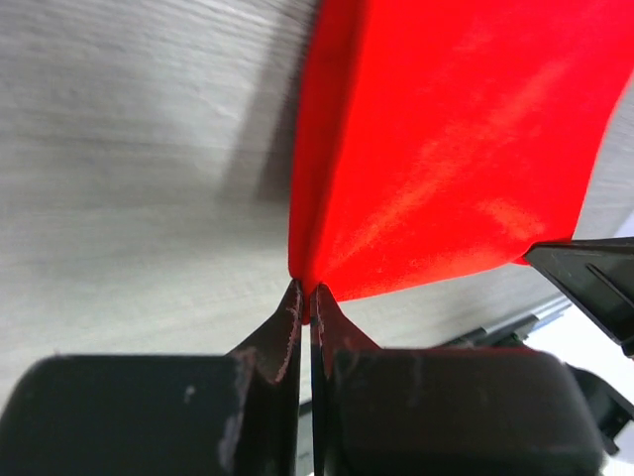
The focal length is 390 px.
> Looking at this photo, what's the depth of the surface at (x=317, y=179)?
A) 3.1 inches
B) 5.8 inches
B
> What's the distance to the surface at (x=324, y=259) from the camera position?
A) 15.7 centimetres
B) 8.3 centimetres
A
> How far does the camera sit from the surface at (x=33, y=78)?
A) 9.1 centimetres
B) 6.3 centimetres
A
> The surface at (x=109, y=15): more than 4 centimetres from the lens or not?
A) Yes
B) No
A
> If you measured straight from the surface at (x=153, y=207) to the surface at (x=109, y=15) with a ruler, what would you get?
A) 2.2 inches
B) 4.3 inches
A
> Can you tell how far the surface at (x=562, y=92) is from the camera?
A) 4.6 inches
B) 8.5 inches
B
